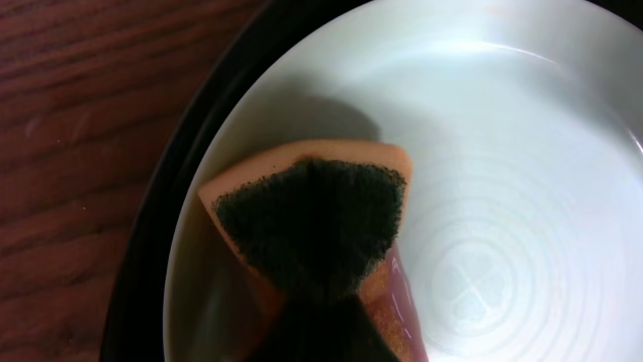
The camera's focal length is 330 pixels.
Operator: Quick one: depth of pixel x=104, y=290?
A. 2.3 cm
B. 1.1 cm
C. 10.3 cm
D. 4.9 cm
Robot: C
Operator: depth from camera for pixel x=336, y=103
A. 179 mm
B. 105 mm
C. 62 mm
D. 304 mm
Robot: B
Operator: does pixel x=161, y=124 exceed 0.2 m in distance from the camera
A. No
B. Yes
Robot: A
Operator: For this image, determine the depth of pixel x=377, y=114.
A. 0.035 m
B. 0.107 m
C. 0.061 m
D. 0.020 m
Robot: B
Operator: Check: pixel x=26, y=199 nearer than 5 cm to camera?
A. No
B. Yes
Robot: A
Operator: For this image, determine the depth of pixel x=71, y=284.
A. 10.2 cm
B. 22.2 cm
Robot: A
